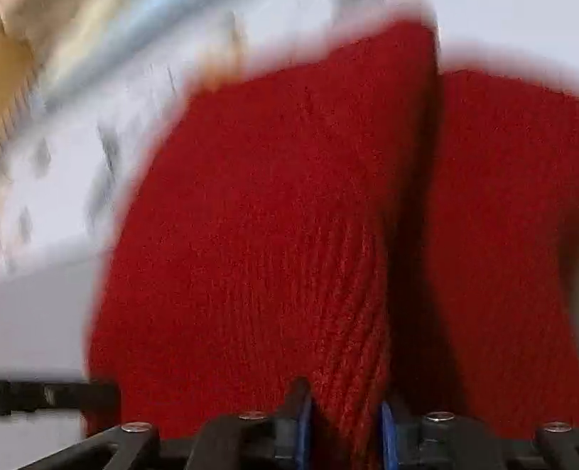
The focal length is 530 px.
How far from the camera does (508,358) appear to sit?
6.54 inches

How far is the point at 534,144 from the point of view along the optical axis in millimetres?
230

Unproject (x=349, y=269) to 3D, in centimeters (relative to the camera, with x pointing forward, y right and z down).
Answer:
(16.4, 1.9, 1.1)

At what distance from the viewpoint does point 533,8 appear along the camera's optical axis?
324mm

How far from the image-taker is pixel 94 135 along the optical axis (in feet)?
2.425

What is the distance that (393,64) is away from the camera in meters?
0.231

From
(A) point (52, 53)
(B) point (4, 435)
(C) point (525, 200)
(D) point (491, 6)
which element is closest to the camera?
(C) point (525, 200)

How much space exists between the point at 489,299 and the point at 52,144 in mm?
871

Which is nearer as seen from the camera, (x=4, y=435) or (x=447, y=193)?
(x=447, y=193)

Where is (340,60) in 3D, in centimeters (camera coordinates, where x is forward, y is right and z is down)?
(25.1, 2.4, -8.6)

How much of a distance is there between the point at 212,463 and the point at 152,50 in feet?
2.600

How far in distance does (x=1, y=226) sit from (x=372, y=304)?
0.881 m

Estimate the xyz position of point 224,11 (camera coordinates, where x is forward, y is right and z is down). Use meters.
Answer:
(0.668, -0.092, -0.301)

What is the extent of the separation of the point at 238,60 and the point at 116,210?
0.675 feet

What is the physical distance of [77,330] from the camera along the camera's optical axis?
49.0 centimetres

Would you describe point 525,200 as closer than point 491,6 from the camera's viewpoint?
Yes

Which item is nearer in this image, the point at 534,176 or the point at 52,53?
the point at 534,176

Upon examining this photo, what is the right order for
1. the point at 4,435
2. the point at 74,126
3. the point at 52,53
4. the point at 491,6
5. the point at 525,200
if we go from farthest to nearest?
the point at 52,53, the point at 74,126, the point at 4,435, the point at 491,6, the point at 525,200

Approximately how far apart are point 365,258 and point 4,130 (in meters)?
1.302

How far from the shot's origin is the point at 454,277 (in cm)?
18.7

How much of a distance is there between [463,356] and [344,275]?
5.2 centimetres

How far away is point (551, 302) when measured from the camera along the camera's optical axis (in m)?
0.172

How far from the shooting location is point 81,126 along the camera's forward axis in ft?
2.645
